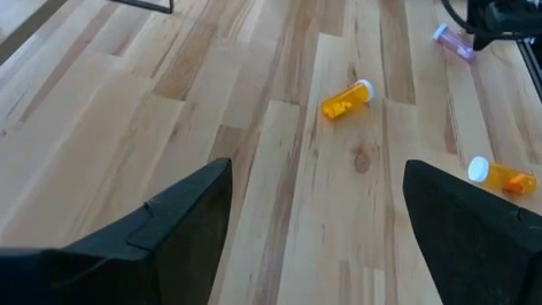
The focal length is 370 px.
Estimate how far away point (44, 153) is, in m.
0.34
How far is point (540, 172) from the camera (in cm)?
41.9
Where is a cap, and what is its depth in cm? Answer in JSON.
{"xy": [479, 163], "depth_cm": 39.1}
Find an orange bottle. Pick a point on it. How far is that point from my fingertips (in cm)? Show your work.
Where the fingertips would meet: pixel (326, 178), depth ≈ 11.0 cm
Orange bottle: pixel (351, 99), depth ≈ 43.0 cm
Ahead = object depth − fingertip depth = 43.0 − 11.0 = 32.0 cm
Right of the fingertips ≈ 5.9 cm
Down from the fingertips ≈ -3.5 cm
Total distance = √(ahead² + right² + down²) = √(32.0² + 5.9² + (-3.5)²) = 32.7 cm
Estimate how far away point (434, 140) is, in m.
0.42
